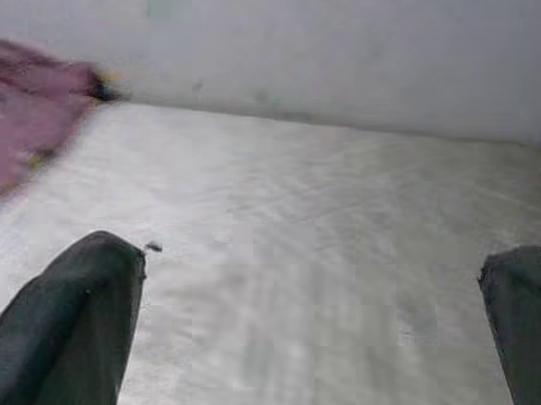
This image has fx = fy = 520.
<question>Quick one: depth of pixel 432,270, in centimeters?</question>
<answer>About 86.7 cm</answer>
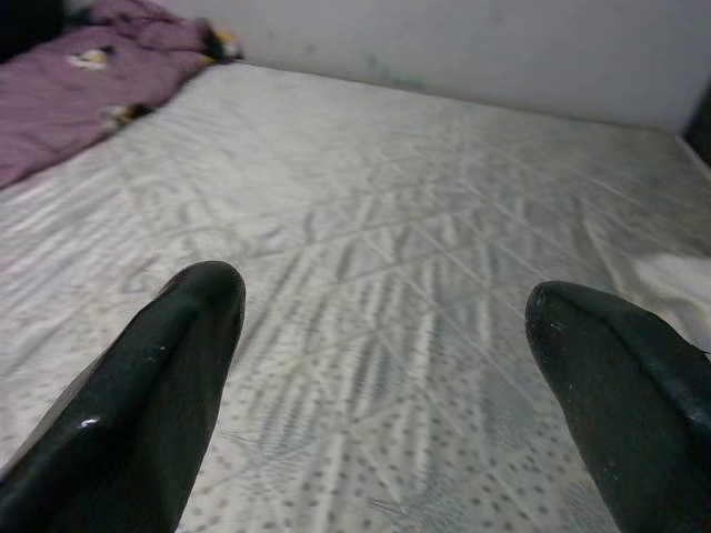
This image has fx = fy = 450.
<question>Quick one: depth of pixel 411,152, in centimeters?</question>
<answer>About 97.7 cm</answer>
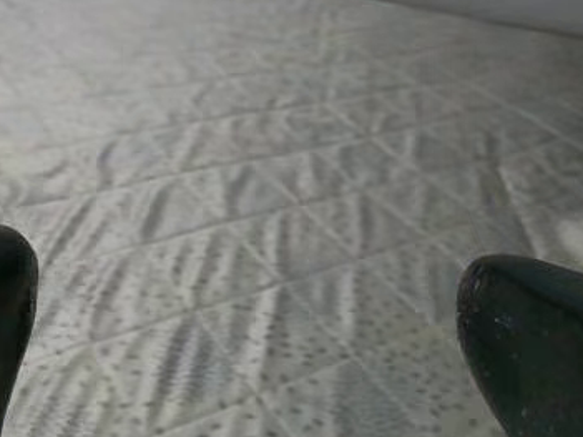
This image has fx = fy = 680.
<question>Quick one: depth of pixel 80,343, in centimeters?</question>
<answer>About 54.1 cm</answer>
